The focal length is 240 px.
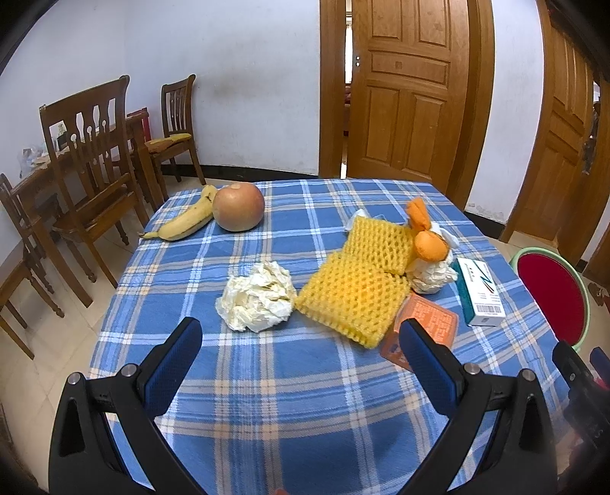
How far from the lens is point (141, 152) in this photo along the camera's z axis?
0.944 m

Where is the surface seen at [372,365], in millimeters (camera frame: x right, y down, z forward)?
(59, 95, 175)

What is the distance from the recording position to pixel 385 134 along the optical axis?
140.5 centimetres

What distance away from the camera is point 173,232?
0.287m

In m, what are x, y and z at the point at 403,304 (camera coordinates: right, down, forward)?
(0.081, 0.042, 0.172)

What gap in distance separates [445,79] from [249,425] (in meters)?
1.687

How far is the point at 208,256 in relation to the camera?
0.902ft

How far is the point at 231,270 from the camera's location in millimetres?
258

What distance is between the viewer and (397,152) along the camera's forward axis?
1433 millimetres

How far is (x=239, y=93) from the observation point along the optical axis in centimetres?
126.3

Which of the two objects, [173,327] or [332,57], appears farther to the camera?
[332,57]

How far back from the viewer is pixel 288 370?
173 millimetres

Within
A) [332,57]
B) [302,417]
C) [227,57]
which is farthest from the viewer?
[227,57]

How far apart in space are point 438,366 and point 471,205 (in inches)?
60.13

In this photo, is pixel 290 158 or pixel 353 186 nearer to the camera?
pixel 353 186

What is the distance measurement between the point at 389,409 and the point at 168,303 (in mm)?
236

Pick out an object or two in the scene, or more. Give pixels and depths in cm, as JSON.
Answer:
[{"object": "blue plaid cloth", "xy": [267, 388], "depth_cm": 16.1}, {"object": "yellow foam fruit netting", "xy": [354, 297], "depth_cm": 19.1}, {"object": "round reddish apple", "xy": [238, 205], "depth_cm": 28.1}, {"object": "orange cardboard box", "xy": [436, 316], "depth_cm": 15.8}, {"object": "orange knotted bag", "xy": [427, 236], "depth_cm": 18.5}, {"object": "yellow banana", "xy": [183, 222], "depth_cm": 29.0}]

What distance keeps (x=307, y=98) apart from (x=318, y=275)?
1.332 m
